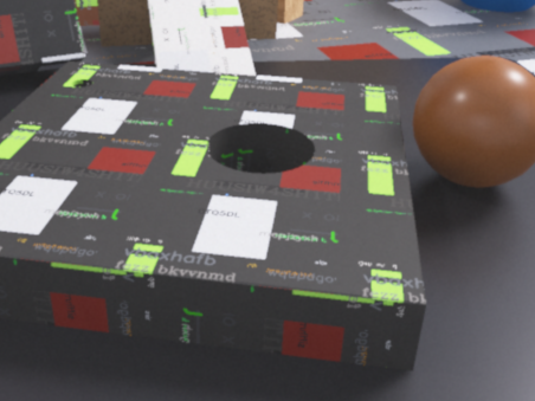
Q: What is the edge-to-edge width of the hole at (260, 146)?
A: Approximately 4 centimeters.
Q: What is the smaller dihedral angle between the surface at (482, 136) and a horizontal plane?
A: Approximately 77°.
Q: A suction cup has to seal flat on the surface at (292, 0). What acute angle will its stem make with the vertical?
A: Approximately 90°.
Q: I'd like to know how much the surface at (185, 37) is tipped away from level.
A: Approximately 27°.
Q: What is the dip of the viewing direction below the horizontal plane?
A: Approximately 32°.
